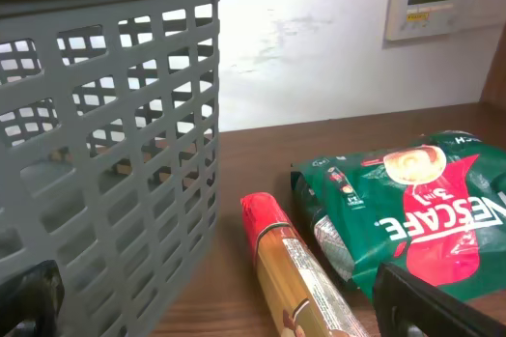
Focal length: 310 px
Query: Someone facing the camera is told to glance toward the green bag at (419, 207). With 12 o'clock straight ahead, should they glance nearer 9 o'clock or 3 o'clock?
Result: 9 o'clock.
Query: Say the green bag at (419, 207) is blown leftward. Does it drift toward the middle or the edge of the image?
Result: The middle.
